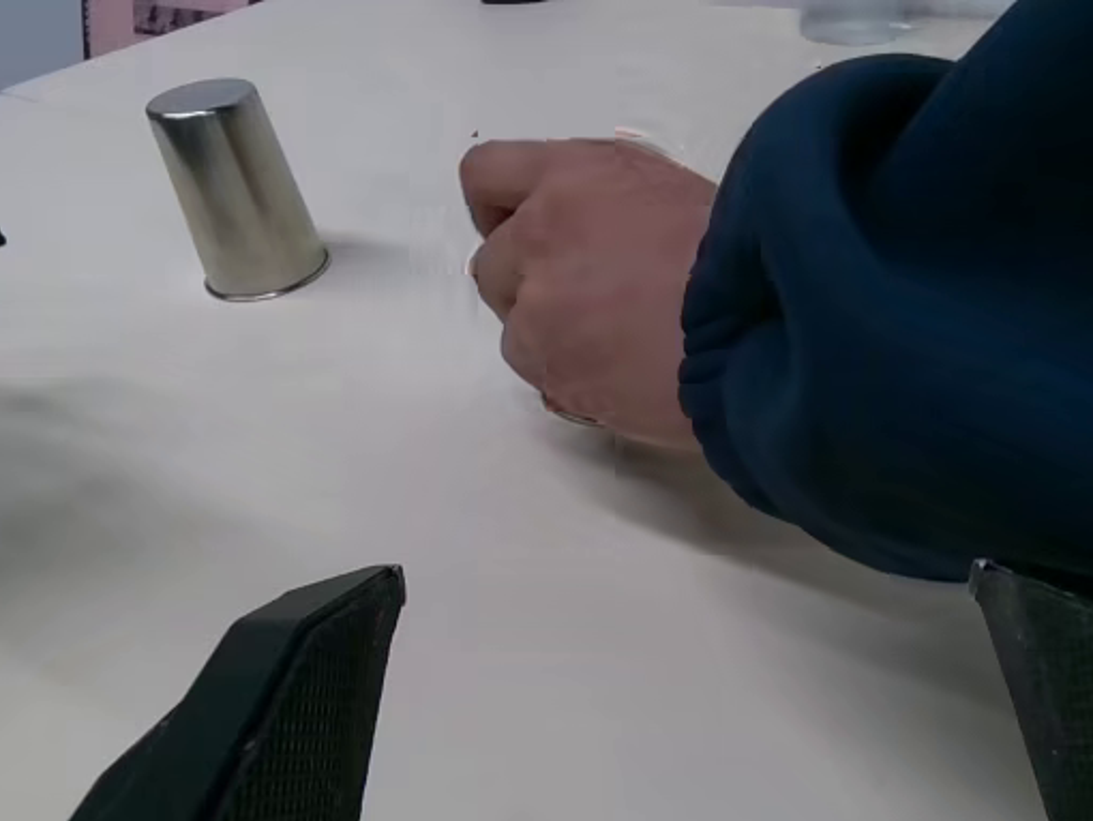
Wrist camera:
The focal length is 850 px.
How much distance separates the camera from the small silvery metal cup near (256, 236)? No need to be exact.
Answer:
Its depth is about 36 cm.
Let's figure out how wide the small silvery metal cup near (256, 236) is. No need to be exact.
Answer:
Looks like 5 cm.
